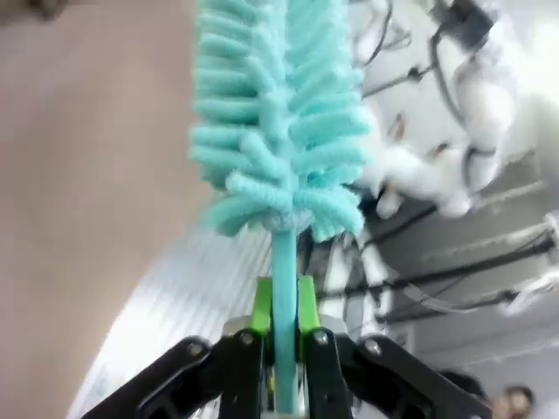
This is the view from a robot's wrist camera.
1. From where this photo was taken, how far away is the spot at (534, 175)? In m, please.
Roughly 2.795 m
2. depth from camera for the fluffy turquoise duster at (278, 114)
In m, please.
Roughly 0.101 m
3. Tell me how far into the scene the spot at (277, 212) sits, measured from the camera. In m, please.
Roughly 0.109 m
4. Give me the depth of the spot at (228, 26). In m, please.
Roughly 0.102 m
